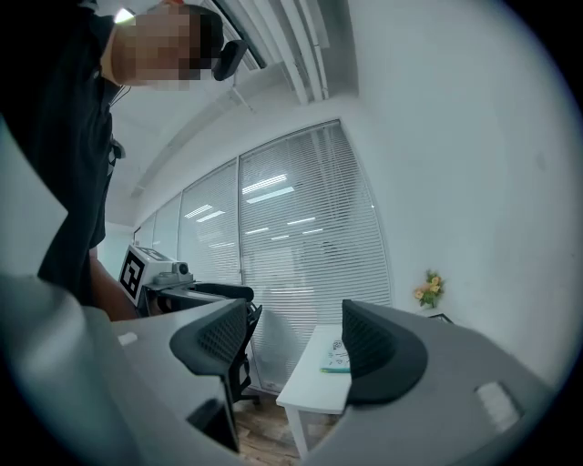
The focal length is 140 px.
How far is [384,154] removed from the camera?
0.862 m

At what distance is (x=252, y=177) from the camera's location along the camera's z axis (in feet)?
4.242

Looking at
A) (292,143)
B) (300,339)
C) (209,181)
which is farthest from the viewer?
(209,181)

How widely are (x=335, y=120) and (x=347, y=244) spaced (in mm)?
1162

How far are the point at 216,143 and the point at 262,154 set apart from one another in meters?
0.944

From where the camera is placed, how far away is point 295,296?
977mm

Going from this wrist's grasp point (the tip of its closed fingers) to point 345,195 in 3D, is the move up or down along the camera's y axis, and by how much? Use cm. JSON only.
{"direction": "up", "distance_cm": 32.9}

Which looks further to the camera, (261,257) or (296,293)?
(261,257)

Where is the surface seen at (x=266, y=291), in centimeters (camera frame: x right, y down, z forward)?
(-20.8, 48.1, 106.3)

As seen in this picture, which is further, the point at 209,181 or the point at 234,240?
the point at 209,181

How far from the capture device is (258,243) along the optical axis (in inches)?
45.38

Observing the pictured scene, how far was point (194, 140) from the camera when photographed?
1.920 m

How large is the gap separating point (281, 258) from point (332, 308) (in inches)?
20.28

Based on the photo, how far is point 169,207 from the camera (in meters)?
1.870

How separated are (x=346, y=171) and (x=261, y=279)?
1103mm

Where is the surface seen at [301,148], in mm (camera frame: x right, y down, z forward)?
(82, -772, 1159)

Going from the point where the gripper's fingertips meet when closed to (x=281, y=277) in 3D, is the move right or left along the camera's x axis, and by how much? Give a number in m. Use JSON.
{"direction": "left", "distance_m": 0.072}

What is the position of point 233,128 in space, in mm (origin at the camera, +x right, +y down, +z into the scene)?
(-795, -1416, 1543)

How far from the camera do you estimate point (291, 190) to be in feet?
3.688

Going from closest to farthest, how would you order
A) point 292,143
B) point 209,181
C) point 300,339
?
point 300,339 → point 292,143 → point 209,181

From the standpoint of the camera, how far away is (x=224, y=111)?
1.658 m

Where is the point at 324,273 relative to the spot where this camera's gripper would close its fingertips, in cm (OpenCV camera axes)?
(23.5, 23.4, 82.8)

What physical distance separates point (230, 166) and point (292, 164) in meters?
0.782

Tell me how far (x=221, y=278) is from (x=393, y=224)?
1.511 metres

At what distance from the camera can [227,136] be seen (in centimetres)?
155.3

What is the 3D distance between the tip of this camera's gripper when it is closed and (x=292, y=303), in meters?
0.994

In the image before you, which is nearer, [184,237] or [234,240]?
[234,240]
